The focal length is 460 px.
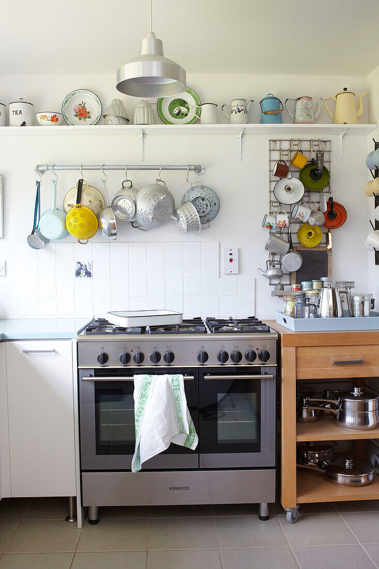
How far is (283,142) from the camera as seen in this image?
9.16 ft

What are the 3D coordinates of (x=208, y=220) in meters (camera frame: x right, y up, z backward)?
(0.11, 0.38, -2.71)

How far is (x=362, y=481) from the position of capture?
90.2 inches

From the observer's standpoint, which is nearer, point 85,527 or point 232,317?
point 85,527

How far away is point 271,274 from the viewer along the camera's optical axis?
107 inches

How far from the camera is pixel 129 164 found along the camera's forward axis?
2750mm

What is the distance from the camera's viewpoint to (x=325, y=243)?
2.81 meters

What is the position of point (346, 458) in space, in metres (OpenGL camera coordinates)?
(0.87, -0.96, -2.54)

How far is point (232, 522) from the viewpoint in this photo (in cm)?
220

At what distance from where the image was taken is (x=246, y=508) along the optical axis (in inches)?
91.2

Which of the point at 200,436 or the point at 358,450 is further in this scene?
the point at 358,450

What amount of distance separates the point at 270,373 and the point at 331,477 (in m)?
0.69

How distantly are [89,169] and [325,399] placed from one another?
6.10 ft

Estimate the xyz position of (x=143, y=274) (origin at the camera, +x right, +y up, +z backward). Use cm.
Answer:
(-28, 6, -279)

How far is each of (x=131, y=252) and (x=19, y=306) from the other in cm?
75

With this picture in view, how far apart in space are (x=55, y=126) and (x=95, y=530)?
7.00ft

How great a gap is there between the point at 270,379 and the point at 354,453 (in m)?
1.00

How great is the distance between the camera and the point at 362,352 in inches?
86.6

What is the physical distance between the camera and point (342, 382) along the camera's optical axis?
2.79 m

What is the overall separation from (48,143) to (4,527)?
6.87 feet

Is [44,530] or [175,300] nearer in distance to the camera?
[44,530]
